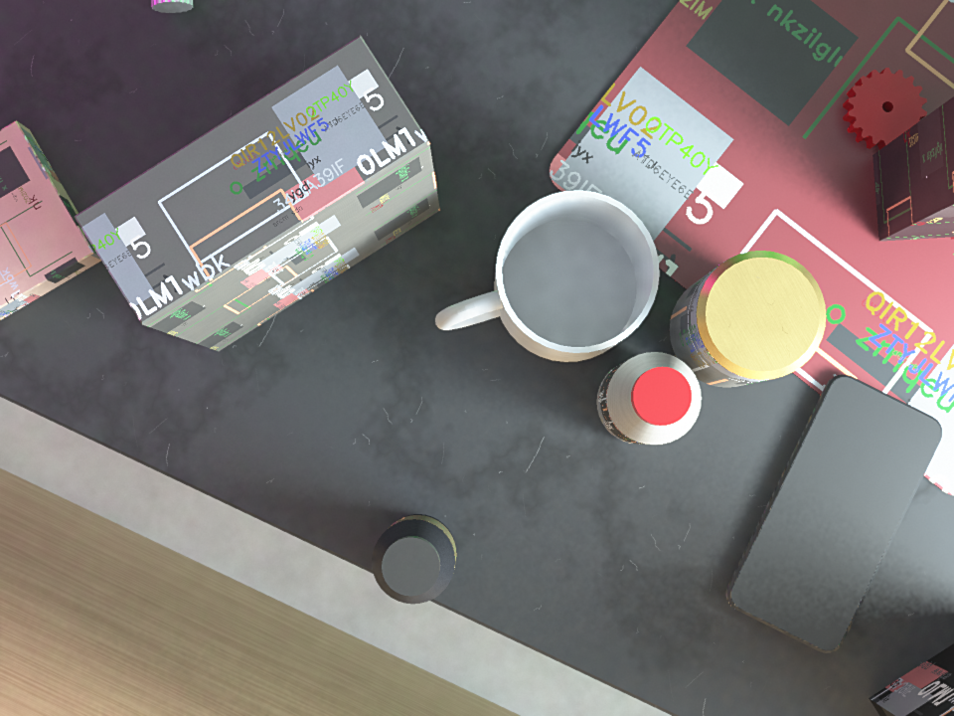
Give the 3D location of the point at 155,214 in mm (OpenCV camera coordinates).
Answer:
(-145, -65, 717)

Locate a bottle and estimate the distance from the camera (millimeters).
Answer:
[414,559], 818 millimeters

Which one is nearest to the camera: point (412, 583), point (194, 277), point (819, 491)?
point (194, 277)

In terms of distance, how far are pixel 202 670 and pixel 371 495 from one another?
286 millimetres

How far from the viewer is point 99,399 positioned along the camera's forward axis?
3.043 ft

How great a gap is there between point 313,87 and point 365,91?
24mm

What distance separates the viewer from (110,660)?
3.403ft

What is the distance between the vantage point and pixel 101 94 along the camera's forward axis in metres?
0.937

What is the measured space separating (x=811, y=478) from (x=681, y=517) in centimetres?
7.8

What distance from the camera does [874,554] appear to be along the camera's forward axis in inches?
35.94

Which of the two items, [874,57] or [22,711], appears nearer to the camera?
[22,711]

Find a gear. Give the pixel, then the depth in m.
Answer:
(877, 97), 0.920 m

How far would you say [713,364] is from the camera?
82.6cm

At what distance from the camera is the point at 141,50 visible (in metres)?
0.938

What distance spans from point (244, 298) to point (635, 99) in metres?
0.272

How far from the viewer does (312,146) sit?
719 millimetres

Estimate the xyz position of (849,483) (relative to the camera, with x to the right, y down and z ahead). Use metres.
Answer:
(0.214, 0.072, 0.915)

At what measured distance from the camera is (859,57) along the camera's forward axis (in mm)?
937

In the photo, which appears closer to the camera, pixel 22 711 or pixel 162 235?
pixel 162 235
